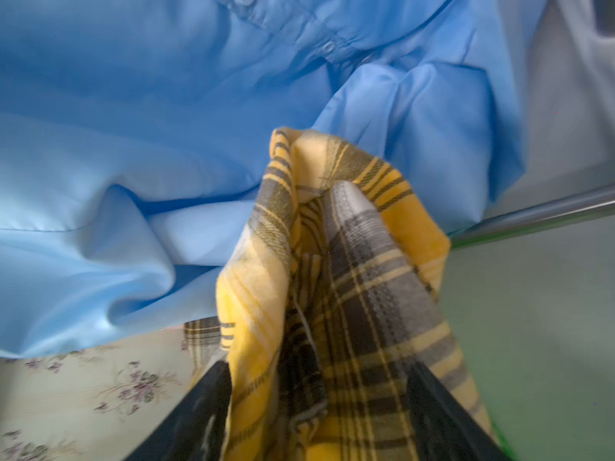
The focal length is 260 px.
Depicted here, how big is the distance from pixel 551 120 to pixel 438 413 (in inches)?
8.54

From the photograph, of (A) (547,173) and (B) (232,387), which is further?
(A) (547,173)

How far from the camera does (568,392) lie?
0.511 feet

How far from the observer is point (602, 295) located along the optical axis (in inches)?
5.95

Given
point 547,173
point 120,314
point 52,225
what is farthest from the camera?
point 547,173

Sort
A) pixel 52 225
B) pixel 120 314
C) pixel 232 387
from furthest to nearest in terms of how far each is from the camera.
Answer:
pixel 120 314, pixel 52 225, pixel 232 387

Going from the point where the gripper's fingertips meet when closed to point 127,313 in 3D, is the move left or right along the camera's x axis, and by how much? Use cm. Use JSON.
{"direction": "left", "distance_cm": 11.0}

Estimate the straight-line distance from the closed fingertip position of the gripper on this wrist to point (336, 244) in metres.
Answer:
0.049

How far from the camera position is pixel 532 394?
16.8cm

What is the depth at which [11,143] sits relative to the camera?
0.386 feet

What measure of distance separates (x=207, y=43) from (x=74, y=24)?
0.062 m

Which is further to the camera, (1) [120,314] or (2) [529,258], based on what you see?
(2) [529,258]

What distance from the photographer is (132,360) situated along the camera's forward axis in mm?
684

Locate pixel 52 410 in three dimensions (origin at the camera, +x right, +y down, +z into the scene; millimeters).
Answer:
(-552, 364, 583)

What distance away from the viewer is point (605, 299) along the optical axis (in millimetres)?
149

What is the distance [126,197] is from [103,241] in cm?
2.5

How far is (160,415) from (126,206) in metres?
0.763

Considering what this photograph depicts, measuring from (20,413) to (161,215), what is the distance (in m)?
0.730

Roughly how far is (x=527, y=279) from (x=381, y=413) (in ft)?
0.538

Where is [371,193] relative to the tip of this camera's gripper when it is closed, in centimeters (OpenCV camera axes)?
(2.7, -6.7, 2.9)

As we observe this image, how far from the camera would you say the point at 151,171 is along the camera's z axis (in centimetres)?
15.3

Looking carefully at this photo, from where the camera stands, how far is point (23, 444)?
54.7cm

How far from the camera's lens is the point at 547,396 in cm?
16.3

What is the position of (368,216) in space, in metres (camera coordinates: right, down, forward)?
(0.026, -0.005, 0.108)

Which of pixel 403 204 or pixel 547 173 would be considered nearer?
pixel 403 204

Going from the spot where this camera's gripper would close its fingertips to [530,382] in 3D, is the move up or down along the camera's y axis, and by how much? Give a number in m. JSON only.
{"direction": "down", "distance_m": 0.046}

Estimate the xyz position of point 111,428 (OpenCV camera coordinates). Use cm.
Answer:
(-46.2, 43.5, 62.7)
